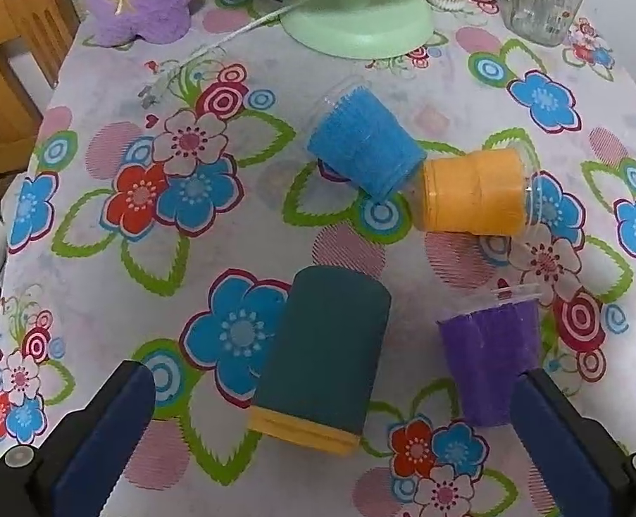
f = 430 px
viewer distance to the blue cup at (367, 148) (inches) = 11.8
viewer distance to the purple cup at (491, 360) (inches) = 9.1
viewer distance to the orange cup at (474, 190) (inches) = 11.1
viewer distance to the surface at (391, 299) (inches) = 12.1
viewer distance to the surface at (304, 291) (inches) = 10.4
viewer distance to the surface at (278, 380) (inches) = 9.3
